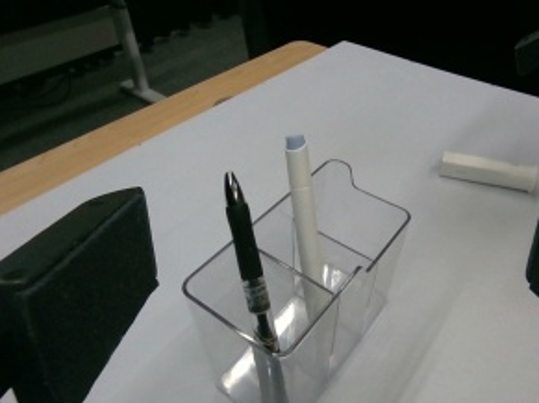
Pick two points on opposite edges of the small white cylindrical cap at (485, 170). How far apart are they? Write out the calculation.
True span ~ 9.2 cm
Opposite edges: (439, 163), (538, 180)
Apparent span = sqrt((538 - 439)**2 + (180 - 163)**2) = 100 px
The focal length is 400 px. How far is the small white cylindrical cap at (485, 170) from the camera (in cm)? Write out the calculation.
Depth = focal length * true span / apparent span = 400 * 9.2 / 100 = 36.8 cm
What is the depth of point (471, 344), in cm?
27.7
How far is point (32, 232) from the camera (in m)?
0.34
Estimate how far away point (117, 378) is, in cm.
25.6
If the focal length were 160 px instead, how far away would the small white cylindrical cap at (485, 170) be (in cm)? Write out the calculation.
Depth = focal length * true span / apparent span = 160 * 9.2 / 100 = 14.7 cm
